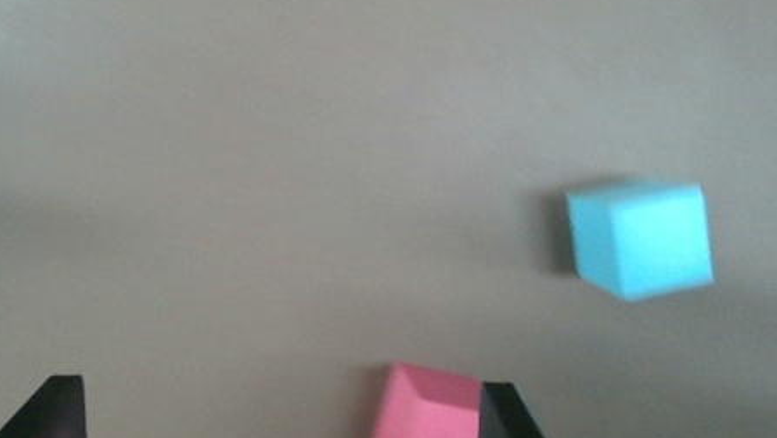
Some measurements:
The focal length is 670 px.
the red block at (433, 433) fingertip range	25.9 centimeters
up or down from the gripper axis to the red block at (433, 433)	down
